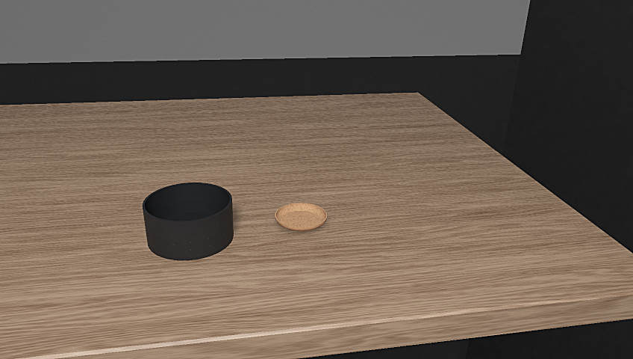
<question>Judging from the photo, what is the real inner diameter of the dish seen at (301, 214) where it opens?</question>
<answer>2 in.</answer>
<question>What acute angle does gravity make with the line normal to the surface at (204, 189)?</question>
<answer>90 deg.</answer>
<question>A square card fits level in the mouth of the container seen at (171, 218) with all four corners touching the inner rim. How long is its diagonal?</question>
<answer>3 in.</answer>
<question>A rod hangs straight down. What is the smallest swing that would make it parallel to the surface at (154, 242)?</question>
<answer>1 deg.</answer>
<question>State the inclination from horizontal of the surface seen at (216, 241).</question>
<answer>89 deg.</answer>
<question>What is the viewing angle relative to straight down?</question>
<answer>65 deg.</answer>
